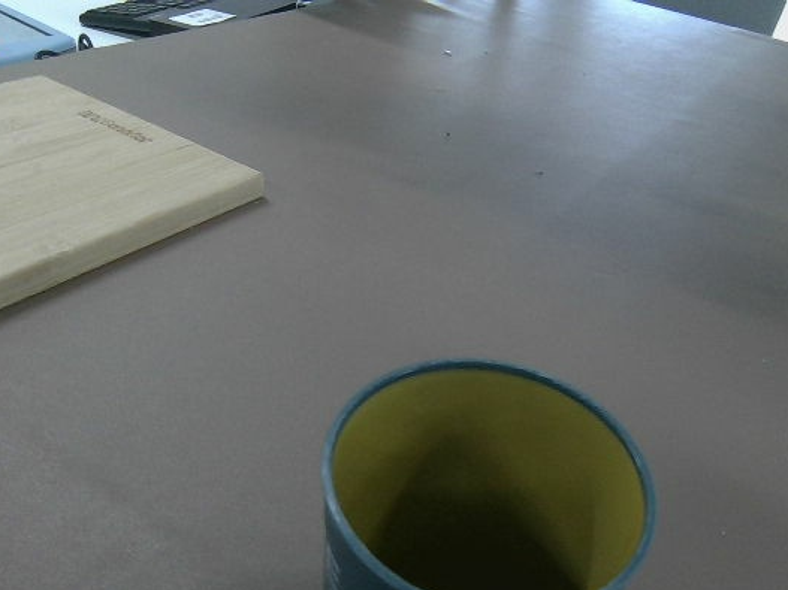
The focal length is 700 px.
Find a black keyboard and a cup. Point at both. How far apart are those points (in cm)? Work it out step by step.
Black keyboard: at (159, 23), depth ≈ 88.0 cm
Cup: at (491, 501), depth ≈ 22.3 cm
Gap in the image plane ≈ 60.5 cm
Depth gap = 88.0 - 22.3 = 65.7 cm
Total distance = √(gap in the image plane² + depth gap²) = √(60.5² + 65.7²) = 89.3 cm
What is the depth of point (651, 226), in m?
0.51
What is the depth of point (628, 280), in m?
0.45
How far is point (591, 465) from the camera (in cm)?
19.5
